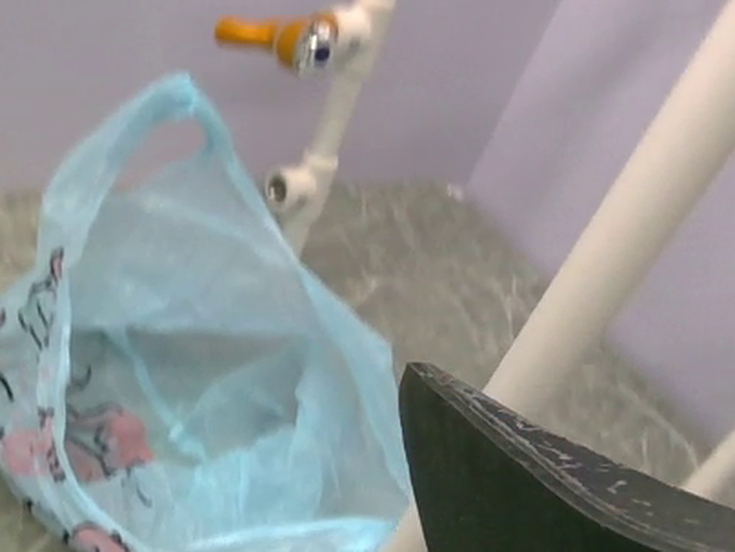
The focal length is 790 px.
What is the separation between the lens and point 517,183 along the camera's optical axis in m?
1.142

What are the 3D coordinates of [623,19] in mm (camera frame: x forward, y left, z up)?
(1011, -295, 305)

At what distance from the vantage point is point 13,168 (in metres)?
0.787

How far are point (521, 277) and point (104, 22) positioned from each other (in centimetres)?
59.7

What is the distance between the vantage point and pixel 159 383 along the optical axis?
64.0cm

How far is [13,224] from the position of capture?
760 millimetres

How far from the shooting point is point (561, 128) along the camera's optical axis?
1083 mm

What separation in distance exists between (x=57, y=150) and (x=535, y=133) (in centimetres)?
63.6

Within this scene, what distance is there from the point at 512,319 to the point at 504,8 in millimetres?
390

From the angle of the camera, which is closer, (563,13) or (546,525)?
(546,525)

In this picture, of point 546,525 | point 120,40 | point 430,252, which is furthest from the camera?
point 430,252

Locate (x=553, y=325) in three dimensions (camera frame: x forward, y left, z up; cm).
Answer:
(31.1, -6.7, -1.8)

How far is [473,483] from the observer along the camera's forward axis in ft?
0.378

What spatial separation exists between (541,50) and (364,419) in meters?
0.699

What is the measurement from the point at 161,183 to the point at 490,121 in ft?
2.352

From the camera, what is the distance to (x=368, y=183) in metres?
1.109

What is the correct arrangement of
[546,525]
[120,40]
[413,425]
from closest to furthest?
[546,525], [413,425], [120,40]

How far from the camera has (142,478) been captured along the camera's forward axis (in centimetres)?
48.3

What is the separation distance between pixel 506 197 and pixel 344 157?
247 millimetres

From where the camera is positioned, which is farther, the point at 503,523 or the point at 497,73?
the point at 497,73

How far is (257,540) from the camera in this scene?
41.4 centimetres

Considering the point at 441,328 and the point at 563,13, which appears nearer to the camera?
the point at 441,328

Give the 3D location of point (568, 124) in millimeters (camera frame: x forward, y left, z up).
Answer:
(1077, -249, 193)
